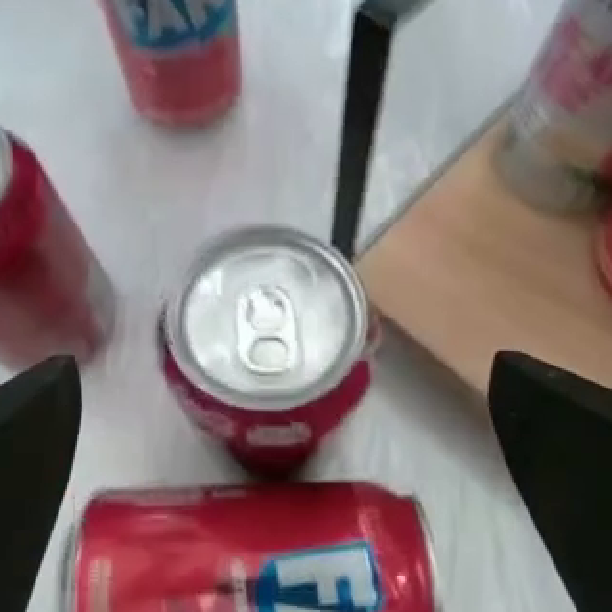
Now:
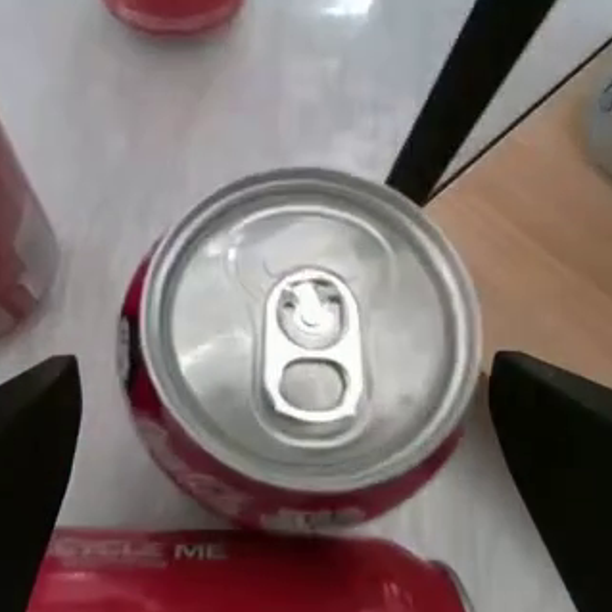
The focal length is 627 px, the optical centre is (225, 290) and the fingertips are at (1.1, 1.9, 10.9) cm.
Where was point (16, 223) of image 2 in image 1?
[85, 283]
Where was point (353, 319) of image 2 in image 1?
[290, 313]
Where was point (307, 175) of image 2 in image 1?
[260, 232]
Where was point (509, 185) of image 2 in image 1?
[445, 211]
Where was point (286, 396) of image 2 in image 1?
[254, 360]
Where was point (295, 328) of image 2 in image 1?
[256, 321]
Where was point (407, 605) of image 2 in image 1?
[381, 522]
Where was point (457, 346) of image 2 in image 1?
[355, 322]
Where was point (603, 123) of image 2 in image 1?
[509, 160]
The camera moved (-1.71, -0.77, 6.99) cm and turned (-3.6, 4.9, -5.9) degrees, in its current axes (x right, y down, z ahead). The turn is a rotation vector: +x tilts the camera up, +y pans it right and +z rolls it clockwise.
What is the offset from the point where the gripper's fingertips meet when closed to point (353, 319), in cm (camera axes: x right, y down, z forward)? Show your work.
Same point in image 1: (290, 313)
Lens distortion: small
Without the rotation = (290, 313) rotated by (3.6, -4.9, 5.9) degrees = (236, 277)
Parallax in x = 236 − 353 = -117 px
Pixels from centre = 236 − 225 = 11 px
Depth = (focal length × move right − pixels from centre × move ahead) ÷ parallax = (627 × (-1.71) − 11 × 6.99) ÷ (-117) = (-1072.17 − 76.89) ÷ (-117) = -1149.06 ÷ (-117) = 9.8 cm
Right of the camera = (x − centre x) × depth ÷ focal length = (353 − 225) × 9.8 ÷ 627 = 2.0 cm
Down from the camera = (y − centre y) × depth ÷ focal length = (319 − 290) × 9.8 ÷ 627 = 0.5 cm
From the fingertips = (right, down, depth) − fingertips = (2.0, 0.5, 9.8) − (1.1, 1.9, 10.9) = (0.9, -1.4, -1.1) cm
Between the fingers? maybe
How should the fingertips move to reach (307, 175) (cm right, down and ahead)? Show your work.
Same point in image 1: (260, 232)
Lens distortion: small
Without the rotation = (260, 232) rotated by (3.6, -4.9, 5.9) degrees = (214, 193)
Parallax in x = 214 − 307 = -93 px
Pixels from centre = 214 − 225 = -11 px
Depth = (focal length × move right − pixels from centre × move ahead) ÷ parallax = (627 × (-1.71) − (-11) × 6.99) ÷ (-93) = (-1072.17 − (-76.89)) ÷ (-93) = -995.28 ÷ (-93) = 10.7 cm
Right of the camera = (x − centre x) × depth ÷ focal length = (307 − 225) × 10.7 ÷ 627 = 1.4 cm
Down from the camera = (y − centre y) × depth ÷ focal length = (175 − 290) × 10.7 ÷ 627 = -2.0 cm
From the fingertips = (right, down, depth) − fingertips = (1.4, -2.0, 10.7) − (1.1, 1.9, 10.9) = (0.3, -3.9, -0.2) cm
Between the fingers? no
